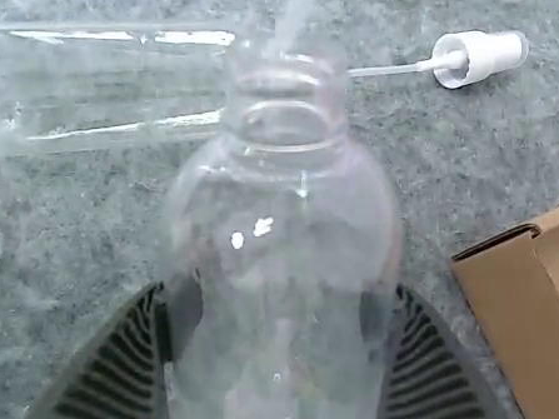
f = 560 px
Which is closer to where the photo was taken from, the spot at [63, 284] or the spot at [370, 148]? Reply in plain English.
Looking at the spot at [63, 284] and the spot at [370, 148], what sits nearer the lens is the spot at [63, 284].
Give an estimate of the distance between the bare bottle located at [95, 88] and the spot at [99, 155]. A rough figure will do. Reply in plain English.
A string stretched from the bare bottle located at [95, 88] to the spot at [99, 155] would measure 1 inch.
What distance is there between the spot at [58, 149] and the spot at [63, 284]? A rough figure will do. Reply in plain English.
The direct distance between the spot at [58, 149] and the spot at [63, 284] works out to 2 inches.
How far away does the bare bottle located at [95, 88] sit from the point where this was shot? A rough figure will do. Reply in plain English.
The camera sees the bare bottle located at [95, 88] at a depth of 8 inches.
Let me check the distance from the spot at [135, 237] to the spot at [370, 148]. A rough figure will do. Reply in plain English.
Taking depth into account, the spot at [135, 237] and the spot at [370, 148] are 4 inches apart.
